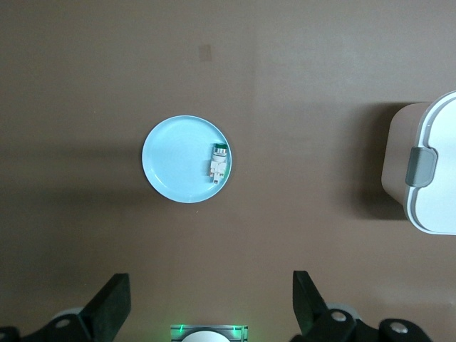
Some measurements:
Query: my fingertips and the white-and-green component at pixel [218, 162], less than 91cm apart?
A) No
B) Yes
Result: B
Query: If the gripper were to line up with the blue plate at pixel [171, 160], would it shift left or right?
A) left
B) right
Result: A
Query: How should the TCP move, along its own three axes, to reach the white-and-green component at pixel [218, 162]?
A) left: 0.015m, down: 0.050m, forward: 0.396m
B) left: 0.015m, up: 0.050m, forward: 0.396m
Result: B
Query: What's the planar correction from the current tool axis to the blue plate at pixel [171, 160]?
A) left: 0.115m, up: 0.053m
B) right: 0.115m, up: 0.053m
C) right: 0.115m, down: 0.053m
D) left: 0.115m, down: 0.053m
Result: A
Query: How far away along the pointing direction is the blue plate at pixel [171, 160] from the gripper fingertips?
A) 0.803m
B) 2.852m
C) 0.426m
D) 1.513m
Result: C
